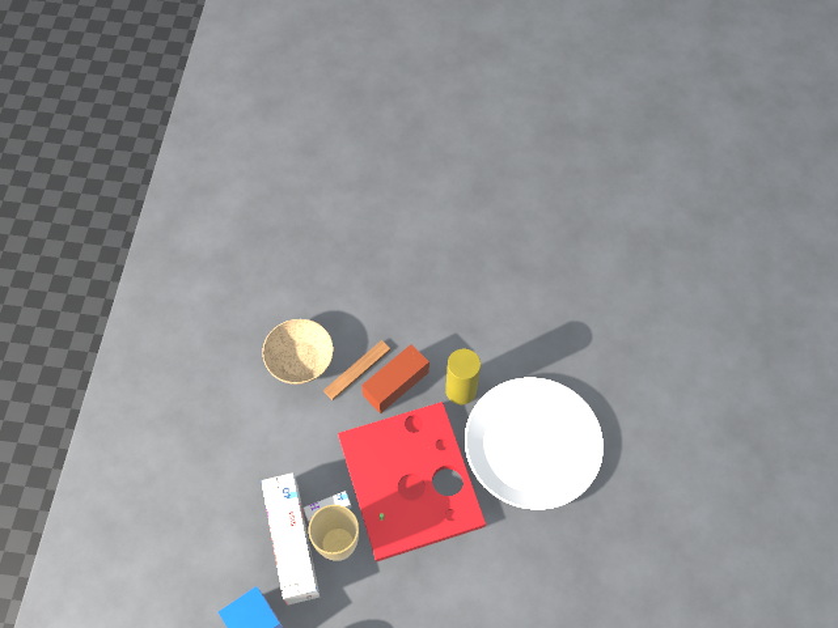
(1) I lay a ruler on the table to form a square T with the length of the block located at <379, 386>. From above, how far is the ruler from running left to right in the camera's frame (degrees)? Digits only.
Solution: 47
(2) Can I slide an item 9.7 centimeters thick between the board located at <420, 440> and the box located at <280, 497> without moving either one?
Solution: No
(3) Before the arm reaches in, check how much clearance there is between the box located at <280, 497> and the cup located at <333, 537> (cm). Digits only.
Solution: 0.7
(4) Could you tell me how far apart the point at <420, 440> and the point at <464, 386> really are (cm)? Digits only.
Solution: 8.0
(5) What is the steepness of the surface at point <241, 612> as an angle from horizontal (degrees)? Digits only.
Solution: 0
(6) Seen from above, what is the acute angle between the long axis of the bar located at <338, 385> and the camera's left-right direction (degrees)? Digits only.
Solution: 44
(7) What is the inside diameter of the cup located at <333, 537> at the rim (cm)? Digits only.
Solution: 4.8
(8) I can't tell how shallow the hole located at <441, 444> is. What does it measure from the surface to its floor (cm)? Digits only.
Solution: 0.5
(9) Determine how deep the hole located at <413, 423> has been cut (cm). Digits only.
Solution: 0.6
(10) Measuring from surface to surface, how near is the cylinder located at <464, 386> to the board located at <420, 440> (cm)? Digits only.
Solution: 1.2
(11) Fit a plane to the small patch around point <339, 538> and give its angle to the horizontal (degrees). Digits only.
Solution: 1
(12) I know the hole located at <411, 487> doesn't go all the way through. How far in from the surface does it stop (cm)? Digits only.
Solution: 0.6
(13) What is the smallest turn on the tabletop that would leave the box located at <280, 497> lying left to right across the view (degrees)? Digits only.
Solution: 76
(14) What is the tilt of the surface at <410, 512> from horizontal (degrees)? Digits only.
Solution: 0
